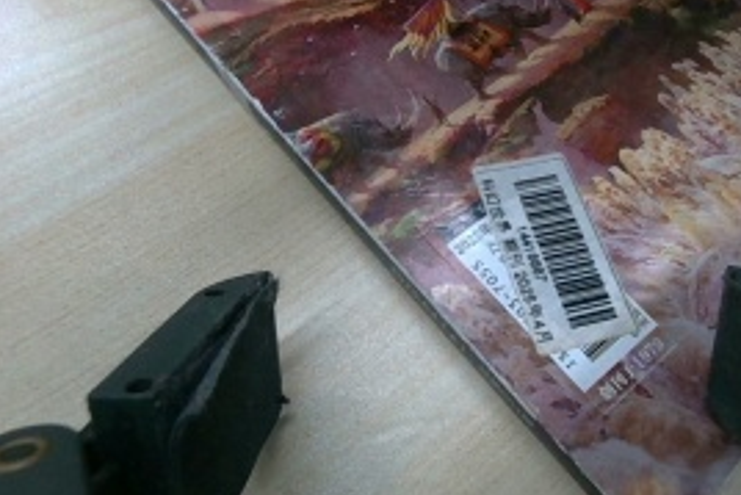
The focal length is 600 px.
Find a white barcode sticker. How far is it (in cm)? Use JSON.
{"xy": [568, 288], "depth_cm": 10.8}
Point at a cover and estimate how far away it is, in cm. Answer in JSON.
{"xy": [709, 100], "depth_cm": 13.2}
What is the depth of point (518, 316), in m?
0.105
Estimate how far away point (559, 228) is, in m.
0.114
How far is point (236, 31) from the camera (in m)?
0.132
